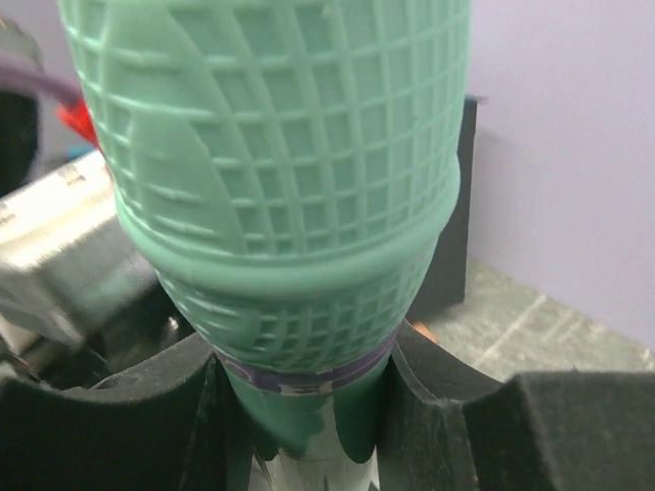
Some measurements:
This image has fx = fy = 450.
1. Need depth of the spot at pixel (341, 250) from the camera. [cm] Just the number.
6.0
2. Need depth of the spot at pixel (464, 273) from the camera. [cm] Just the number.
62.5
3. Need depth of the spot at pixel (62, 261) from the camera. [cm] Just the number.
11.1
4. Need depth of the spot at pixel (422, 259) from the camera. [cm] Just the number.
7.0
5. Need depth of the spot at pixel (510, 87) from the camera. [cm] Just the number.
56.4
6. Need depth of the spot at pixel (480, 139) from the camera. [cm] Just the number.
62.9
